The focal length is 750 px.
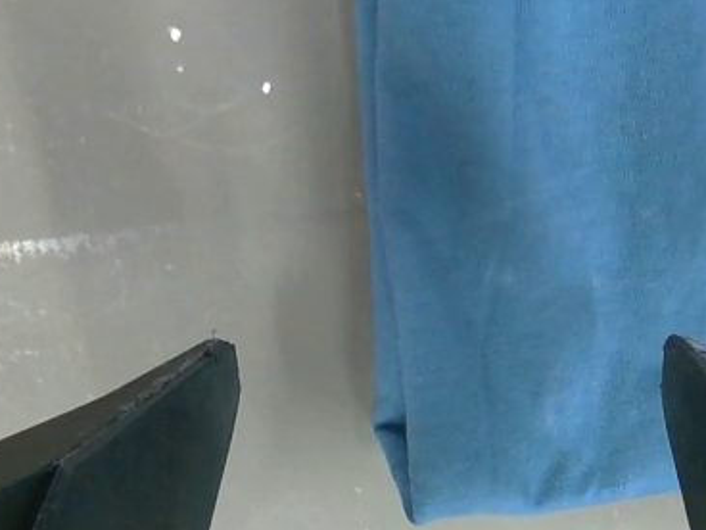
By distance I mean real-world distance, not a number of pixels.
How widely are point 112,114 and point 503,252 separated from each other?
0.087 m

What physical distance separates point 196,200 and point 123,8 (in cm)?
4.2

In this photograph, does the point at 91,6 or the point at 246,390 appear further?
the point at 246,390

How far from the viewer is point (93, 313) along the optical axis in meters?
0.174

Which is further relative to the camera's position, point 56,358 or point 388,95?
point 56,358

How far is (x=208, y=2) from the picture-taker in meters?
0.159

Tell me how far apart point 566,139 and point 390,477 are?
0.092 m

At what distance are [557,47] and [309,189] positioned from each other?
6.1 centimetres

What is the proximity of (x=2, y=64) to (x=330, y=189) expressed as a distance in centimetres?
7.1

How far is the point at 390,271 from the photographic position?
0.518 ft

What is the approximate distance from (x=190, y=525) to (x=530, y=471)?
0.262 feet

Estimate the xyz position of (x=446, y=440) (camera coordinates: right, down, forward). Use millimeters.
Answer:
(21, 39, 165)

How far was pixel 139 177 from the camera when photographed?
16.7cm

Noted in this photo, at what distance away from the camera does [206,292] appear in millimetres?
174

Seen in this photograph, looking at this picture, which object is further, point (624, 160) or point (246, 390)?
point (246, 390)

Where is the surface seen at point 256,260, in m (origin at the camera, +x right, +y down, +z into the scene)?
(-0.021, -0.001, 0.172)

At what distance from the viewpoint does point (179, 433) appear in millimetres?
122

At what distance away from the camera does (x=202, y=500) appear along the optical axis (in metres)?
0.132

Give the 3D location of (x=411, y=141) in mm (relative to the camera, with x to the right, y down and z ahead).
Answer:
(12, -25, 150)

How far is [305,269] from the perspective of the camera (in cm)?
17.3

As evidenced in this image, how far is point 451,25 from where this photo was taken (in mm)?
148
